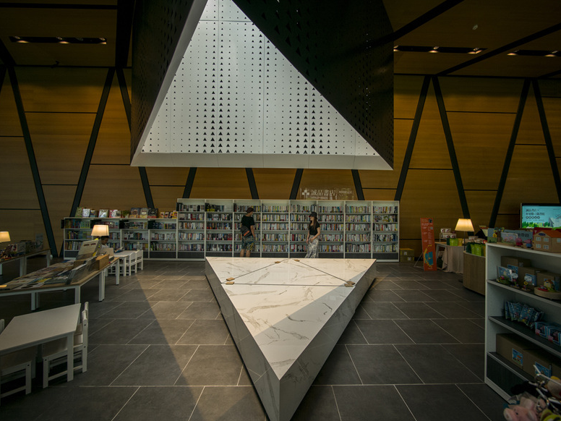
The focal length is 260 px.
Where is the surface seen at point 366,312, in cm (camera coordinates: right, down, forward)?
(129, 150, 381)

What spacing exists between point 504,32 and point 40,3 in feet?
30.9

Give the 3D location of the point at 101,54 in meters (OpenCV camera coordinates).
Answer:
(-4.52, -3.96, 6.74)

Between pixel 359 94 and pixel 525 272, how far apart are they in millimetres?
2165

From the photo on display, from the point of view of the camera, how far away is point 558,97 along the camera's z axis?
23.7 ft

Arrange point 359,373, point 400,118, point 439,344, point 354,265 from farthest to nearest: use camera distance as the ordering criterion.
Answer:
1. point 400,118
2. point 354,265
3. point 439,344
4. point 359,373

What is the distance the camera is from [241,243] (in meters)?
7.42

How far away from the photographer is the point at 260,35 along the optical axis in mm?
1735

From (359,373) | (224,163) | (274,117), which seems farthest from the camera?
(224,163)

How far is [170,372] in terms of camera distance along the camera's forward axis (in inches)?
96.8

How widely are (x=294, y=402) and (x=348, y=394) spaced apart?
52cm

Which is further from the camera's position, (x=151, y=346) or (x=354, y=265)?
(x=354, y=265)

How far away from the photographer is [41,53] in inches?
266

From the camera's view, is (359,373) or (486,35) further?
(486,35)

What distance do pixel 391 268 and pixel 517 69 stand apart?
21.1 feet

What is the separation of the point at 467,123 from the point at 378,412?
8.24 meters

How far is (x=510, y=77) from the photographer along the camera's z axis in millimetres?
7235

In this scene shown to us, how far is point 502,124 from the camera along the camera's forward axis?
7307mm

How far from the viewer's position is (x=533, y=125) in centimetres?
725

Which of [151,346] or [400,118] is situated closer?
[151,346]

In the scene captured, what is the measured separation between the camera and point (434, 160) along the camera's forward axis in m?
7.38

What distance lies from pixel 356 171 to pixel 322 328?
5879 millimetres

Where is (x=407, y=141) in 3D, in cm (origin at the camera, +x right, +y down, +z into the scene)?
(369, -199, 734)
